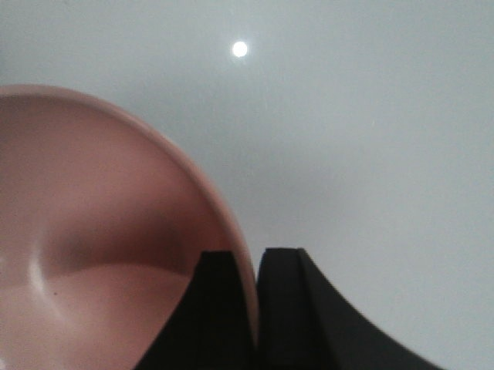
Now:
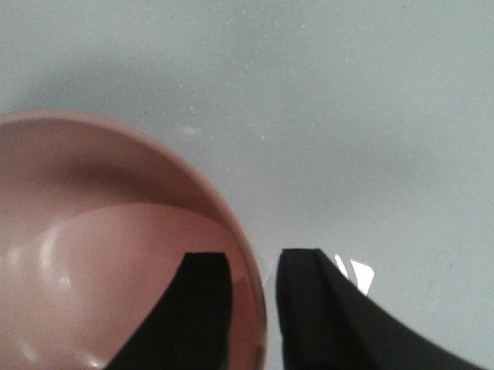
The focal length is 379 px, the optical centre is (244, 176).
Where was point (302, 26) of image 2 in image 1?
[311, 162]
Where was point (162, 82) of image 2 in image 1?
[229, 187]
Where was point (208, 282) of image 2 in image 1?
on the gripper
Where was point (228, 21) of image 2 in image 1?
[269, 157]
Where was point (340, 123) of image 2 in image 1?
[333, 216]
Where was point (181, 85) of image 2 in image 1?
[240, 189]
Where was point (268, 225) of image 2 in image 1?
hidden
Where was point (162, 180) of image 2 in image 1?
[230, 241]
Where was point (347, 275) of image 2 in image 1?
hidden
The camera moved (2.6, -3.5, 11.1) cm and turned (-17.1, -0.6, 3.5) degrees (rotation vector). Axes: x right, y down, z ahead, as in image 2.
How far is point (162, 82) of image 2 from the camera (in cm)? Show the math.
Same point in image 1: (229, 187)
Lens distortion: small
Corrected for the turn = (229, 187) rotated by (17.1, 0.6, -3.5) degrees = (230, 72)
Parallax in x = 230 − 162 = 68 px
Pixels from centre = 230 − 244 = -14 px
Depth = (focal length × move right − pixels from centre × move ahead) / parallax = (379 × 2.6 − (-14) × 11.1) / 68 = (985.4 − (-155.4)) / 68 = 1140.8 / 68 = 16.8 cm
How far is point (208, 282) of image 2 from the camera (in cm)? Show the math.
Same point in image 1: it moves with the camera, so can't triangulate
Estimated depth ≈ 9.6 cm
